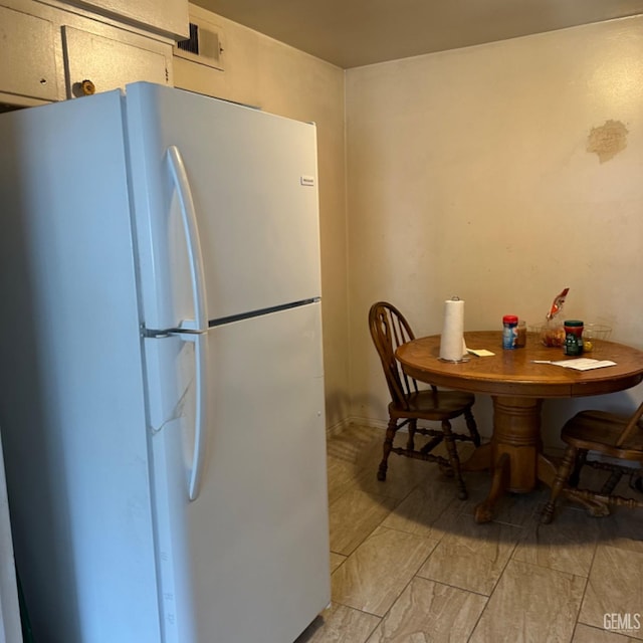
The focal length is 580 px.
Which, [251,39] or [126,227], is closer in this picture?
[126,227]

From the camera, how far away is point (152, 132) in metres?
1.29

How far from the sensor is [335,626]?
202 cm

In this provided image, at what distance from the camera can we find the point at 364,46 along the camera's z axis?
3.24m

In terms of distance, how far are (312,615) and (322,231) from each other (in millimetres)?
2260

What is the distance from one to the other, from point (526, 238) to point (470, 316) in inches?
22.3

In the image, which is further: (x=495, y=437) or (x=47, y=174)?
(x=495, y=437)

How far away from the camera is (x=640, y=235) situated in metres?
3.06

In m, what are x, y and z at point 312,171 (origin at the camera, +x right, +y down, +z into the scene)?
(-0.03, -0.46, 1.80)

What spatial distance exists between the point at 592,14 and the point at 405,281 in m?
1.72

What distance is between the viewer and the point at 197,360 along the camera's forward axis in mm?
1396

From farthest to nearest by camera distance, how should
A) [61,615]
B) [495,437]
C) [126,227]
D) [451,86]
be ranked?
[451,86]
[495,437]
[61,615]
[126,227]

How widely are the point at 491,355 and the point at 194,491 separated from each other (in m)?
1.79

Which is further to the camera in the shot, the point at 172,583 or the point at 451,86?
the point at 451,86

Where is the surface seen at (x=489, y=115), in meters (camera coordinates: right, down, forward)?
(0.96, -1.18, 3.34)

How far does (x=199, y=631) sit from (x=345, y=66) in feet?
10.7

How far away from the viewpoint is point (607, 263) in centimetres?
316

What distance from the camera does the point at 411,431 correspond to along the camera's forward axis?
322cm

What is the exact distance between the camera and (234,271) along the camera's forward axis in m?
1.52

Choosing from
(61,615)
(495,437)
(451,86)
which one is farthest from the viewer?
(451,86)

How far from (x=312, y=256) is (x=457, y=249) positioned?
1.91 metres

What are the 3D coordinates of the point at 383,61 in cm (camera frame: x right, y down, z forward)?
(38, -159, 357)

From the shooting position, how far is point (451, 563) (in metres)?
2.36
